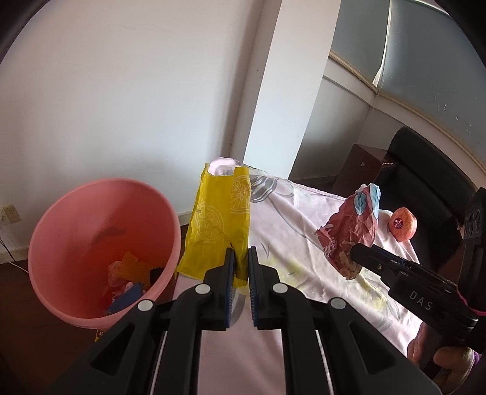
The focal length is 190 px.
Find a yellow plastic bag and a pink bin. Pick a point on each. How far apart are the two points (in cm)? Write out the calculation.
Yellow plastic bag: at (219, 225), depth ~ 13.5 cm
Pink bin: at (100, 252), depth ~ 28.1 cm
Gap across the image ~ 27.0 cm
Depth gap = 28.1 - 13.5 = 14.6 cm
Distance = sqrt(gap across the image**2 + depth gap**2) = sqrt(27.0**2 + 14.6**2) = 30.7 cm
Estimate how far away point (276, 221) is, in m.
0.31
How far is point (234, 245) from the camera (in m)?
0.13
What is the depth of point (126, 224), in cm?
29.5
